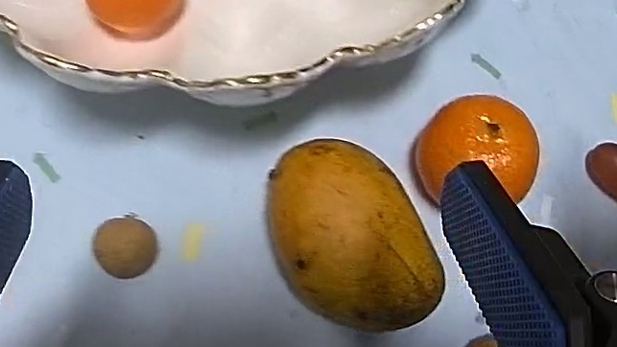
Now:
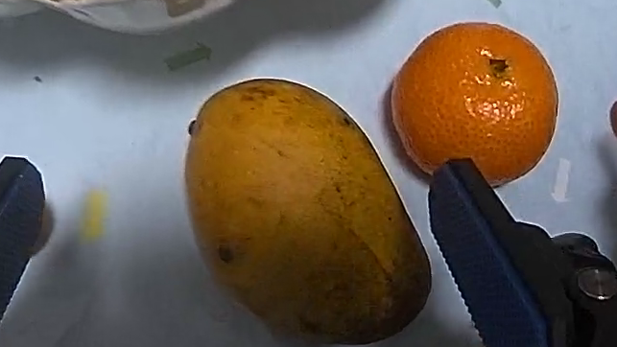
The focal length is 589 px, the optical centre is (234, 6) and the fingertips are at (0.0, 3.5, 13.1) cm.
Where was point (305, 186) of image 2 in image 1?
[357, 214]
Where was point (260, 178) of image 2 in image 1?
[325, 209]
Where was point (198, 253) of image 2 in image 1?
[275, 265]
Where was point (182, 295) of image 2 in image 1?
[264, 297]
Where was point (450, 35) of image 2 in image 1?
[459, 105]
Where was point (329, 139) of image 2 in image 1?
[373, 181]
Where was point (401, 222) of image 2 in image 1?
[423, 240]
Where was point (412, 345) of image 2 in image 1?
[433, 331]
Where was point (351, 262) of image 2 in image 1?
[389, 268]
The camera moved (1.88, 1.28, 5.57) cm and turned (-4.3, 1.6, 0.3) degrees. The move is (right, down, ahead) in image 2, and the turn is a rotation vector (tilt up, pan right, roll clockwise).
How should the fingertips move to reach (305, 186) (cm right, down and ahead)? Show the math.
In image 1: (357, 214)
Lens distortion: too large to triangulate
Depth by eye ≈ 12.6 cm
Right of the camera ≈ 1.6 cm
Down from the camera ≈ 4.0 cm
From the fingertips = (right, down, depth) - fingertips = (1.6, 4.0, 12.6) - (0.0, 3.5, 13.1) = (1.6, 0.5, -0.5) cm
Between the fingers? yes
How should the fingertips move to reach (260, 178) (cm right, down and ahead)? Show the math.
In image 1: (325, 209)
Lens distortion: too large to triangulate
Depth by eye ≈ 12.8 cm
Right of the camera ≈ 0.6 cm
Down from the camera ≈ 3.9 cm
From the fingertips = (right, down, depth) - fingertips = (0.6, 3.9, 12.8) - (0.0, 3.5, 13.1) = (0.6, 0.4, -0.3) cm
Between the fingers? yes
